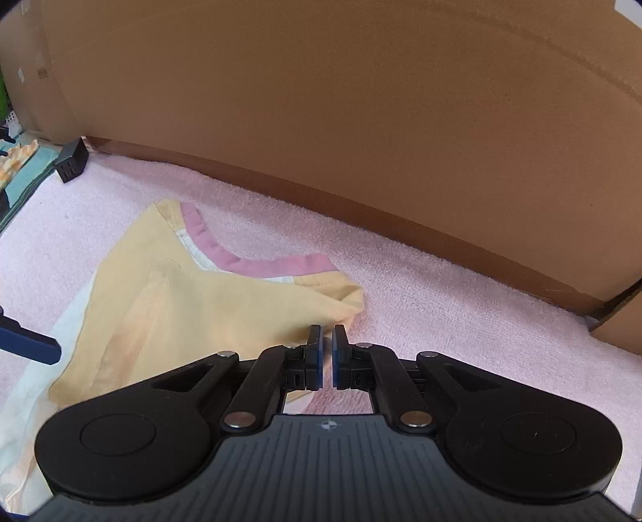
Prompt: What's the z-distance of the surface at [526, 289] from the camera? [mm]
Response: 192 mm.

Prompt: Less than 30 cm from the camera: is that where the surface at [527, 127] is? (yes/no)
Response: Yes.

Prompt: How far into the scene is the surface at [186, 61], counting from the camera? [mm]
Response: 159 mm.

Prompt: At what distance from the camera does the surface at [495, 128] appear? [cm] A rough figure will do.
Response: 12 cm.

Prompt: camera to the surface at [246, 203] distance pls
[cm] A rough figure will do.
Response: 25 cm.

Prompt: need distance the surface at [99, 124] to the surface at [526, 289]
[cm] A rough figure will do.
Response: 49 cm.

